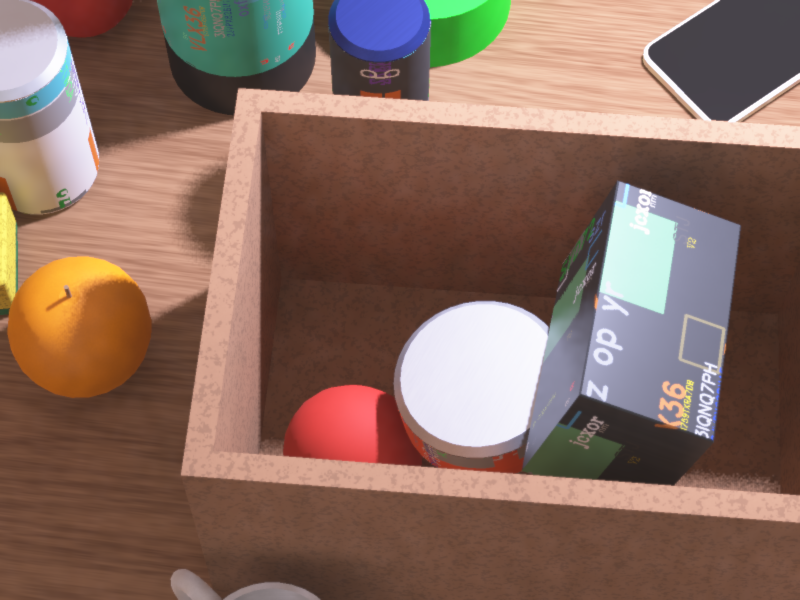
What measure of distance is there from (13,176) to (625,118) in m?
0.35

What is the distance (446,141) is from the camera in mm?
870

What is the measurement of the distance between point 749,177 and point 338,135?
0.657ft

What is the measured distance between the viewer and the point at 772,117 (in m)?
1.06

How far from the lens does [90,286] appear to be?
93.1cm

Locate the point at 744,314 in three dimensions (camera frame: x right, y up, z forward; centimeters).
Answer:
(19.0, -0.8, 99.7)

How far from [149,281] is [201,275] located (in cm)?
2.9

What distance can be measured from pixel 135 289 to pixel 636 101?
0.32 metres

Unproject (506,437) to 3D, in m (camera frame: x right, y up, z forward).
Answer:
(0.050, -0.065, 0.856)

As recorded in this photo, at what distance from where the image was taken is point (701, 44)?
107.5 centimetres

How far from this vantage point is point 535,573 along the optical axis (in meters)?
0.85

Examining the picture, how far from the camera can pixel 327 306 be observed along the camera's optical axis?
39.34 inches

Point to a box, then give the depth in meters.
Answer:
(635, 344), 0.795 meters

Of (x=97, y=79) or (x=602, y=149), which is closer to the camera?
(x=602, y=149)

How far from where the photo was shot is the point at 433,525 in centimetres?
80.2

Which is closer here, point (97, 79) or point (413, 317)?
point (413, 317)

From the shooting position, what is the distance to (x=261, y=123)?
0.86 metres

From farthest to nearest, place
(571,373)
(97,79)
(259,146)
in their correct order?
(97,79) → (259,146) → (571,373)
